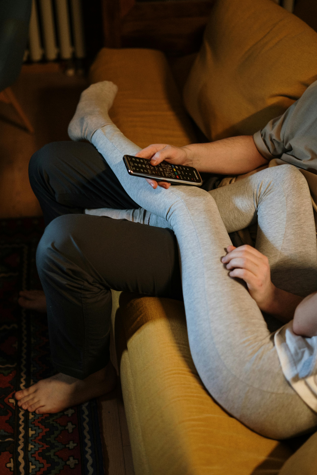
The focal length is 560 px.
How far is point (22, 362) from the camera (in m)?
1.392
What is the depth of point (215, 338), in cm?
97.5
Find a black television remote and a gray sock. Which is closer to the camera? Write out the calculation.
Black television remote: at (162, 171), depth ≈ 121.4 cm
Gray sock: at (92, 110), depth ≈ 147.3 cm
Comparison: 121.4 < 147.3
Closer: black television remote
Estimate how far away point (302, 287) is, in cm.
111.5
